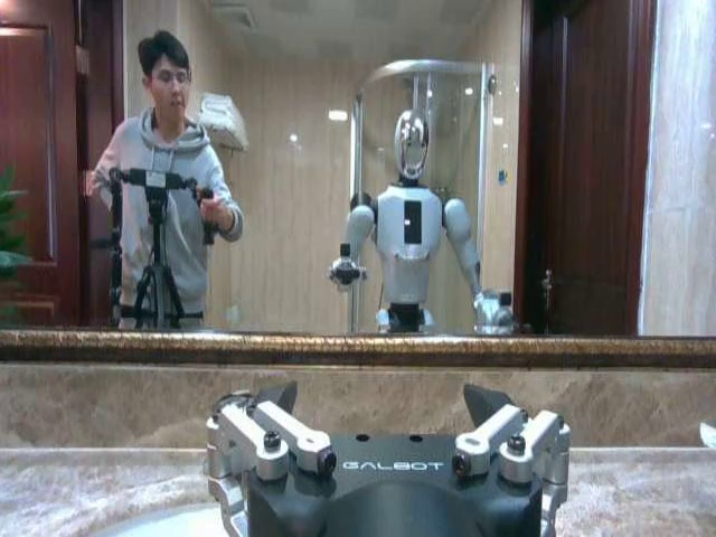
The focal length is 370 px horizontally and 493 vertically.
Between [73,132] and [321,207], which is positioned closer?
[73,132]

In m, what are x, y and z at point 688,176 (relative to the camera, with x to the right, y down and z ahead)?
(0.499, -0.115, 0.558)

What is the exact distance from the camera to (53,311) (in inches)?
35.76

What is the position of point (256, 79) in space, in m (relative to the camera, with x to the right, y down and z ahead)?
(-0.435, -0.584, 1.431)

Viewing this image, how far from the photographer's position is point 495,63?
3.786 feet

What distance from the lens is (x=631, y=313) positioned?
0.64 m

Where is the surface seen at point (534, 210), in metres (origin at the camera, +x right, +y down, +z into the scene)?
(0.438, -0.125, 0.937)

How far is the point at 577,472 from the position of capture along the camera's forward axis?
369 mm

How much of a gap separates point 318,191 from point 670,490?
1258 millimetres

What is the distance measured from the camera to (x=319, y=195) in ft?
4.71

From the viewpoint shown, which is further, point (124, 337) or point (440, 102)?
point (440, 102)

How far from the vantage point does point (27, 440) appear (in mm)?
371

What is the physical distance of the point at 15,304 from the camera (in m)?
0.90

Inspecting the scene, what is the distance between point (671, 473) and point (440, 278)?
1.13m

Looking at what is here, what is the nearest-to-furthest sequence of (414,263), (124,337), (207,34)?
(124,337)
(414,263)
(207,34)

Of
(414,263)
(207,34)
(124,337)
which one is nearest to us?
(124,337)

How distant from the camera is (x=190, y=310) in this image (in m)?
0.80

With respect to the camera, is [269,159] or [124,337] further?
[269,159]

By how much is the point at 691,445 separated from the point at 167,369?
0.59 m

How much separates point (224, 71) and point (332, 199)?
0.56 meters

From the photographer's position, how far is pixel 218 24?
131.2 centimetres

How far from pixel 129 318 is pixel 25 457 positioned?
1.429 feet

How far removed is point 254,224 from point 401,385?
1.14 meters
